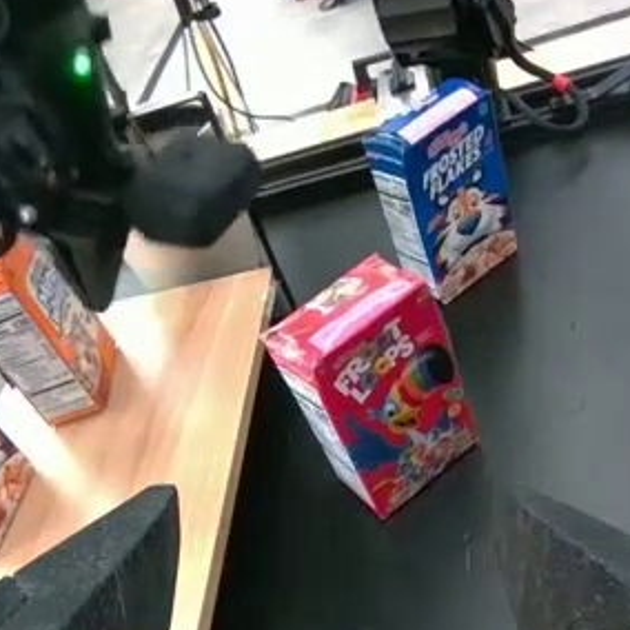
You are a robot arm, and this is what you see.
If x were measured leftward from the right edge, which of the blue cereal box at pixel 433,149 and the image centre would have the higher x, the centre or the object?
the centre
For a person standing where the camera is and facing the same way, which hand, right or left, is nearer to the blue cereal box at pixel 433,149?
right
